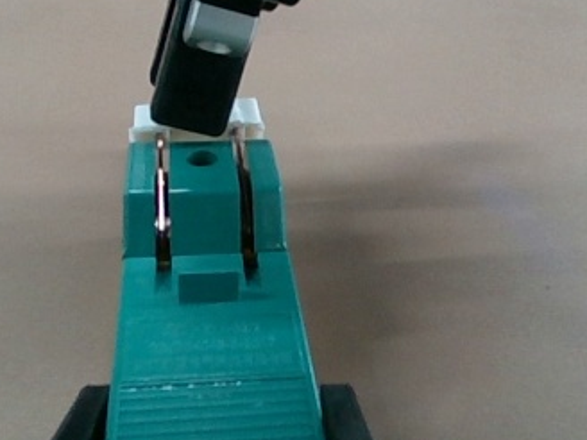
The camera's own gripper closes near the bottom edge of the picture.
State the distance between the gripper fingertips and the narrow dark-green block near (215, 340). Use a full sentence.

The Euclidean distance from the gripper fingertips to the narrow dark-green block near (215, 340) is 28 mm.

